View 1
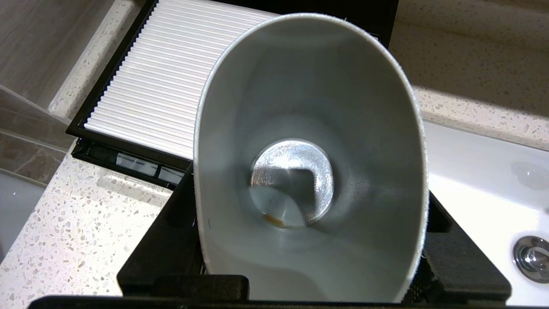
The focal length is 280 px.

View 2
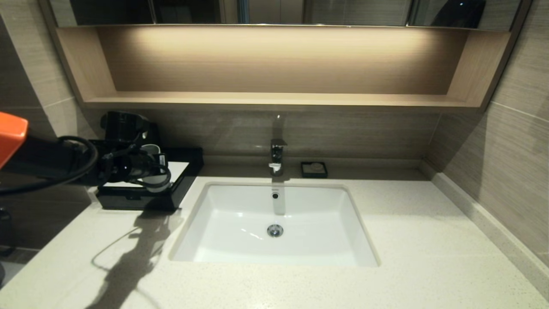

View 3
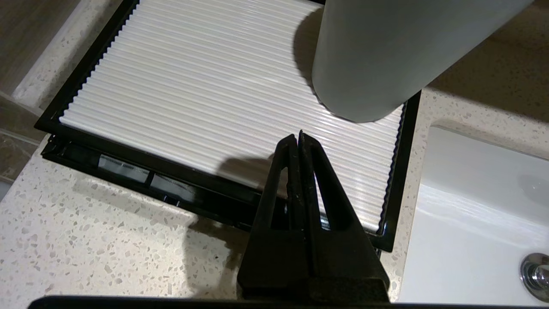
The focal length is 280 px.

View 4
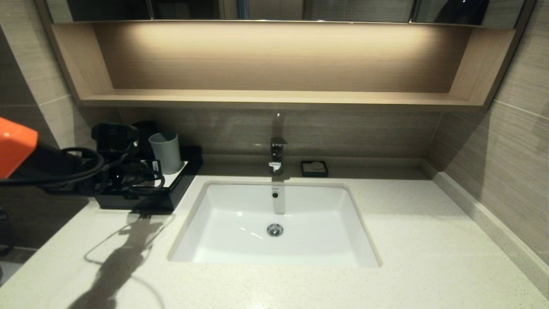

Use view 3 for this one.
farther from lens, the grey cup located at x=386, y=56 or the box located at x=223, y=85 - The box.
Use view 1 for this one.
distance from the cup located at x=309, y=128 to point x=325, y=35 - 7.3 cm.
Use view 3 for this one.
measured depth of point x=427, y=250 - 34.7 cm.
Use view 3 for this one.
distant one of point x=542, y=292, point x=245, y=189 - Point x=542, y=292.
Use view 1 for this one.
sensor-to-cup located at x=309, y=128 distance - 15.8 cm.
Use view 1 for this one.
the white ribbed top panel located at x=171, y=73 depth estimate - 22.1 cm.
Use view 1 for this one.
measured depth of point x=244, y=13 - 23.8 cm.
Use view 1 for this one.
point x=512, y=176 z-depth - 32.2 cm.
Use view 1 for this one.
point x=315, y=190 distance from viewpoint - 16.6 cm.
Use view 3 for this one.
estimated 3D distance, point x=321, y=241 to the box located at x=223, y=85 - 12.7 cm.
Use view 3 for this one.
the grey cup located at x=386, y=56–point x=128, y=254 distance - 21.5 cm.
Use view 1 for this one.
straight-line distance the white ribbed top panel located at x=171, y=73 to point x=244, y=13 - 8.2 cm.
